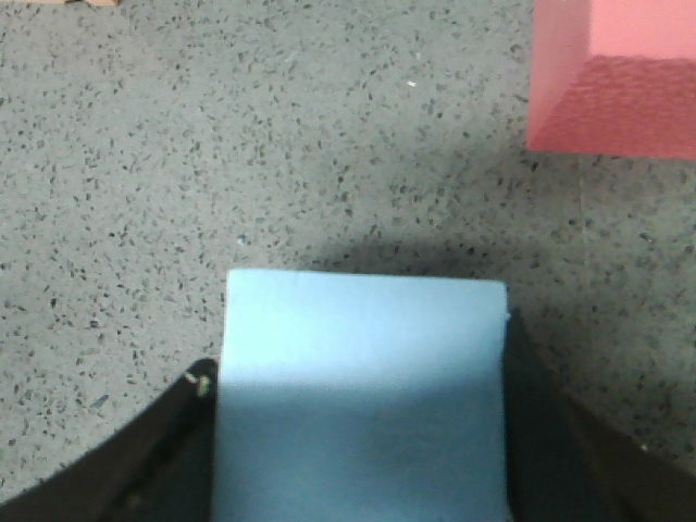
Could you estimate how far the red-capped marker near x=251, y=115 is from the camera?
I don't see the red-capped marker anywhere in the frame.
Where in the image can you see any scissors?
I can't see the scissors here.
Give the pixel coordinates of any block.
x=365, y=303
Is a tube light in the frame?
no
